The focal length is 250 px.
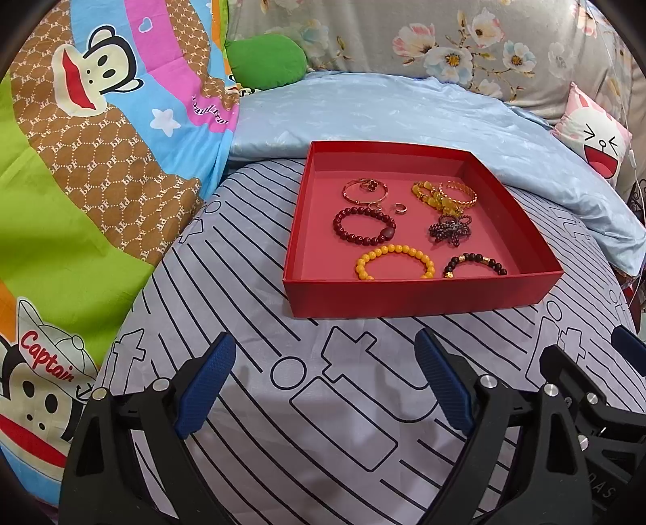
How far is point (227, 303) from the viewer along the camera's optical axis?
20.5 centimetres

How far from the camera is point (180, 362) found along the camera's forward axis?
0.543 feet

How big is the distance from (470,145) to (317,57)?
852 millimetres

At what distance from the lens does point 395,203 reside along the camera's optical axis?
289mm

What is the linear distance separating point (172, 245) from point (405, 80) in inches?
38.85

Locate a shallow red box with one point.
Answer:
(420, 297)

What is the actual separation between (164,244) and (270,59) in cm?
83.7

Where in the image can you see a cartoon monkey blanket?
[81, 141]

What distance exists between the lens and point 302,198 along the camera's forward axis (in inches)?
9.31

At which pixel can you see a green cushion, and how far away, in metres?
(265, 61), 0.671 metres

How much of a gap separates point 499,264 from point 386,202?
151 millimetres

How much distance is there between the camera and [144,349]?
0.558 ft

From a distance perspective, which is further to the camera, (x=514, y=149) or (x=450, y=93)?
(x=450, y=93)

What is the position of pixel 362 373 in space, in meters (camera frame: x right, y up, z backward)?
(0.028, -0.078, -0.161)

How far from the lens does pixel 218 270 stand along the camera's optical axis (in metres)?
0.229

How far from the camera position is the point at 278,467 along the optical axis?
118mm

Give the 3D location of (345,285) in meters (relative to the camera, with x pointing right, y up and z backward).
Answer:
(0.014, -0.014, -0.155)

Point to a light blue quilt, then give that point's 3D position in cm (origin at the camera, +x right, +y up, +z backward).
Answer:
(384, 109), at (13.8, 34.4, -47.2)

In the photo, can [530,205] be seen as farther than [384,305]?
Yes

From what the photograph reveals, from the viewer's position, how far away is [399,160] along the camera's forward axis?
12.77 inches

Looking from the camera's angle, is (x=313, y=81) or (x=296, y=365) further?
(x=313, y=81)
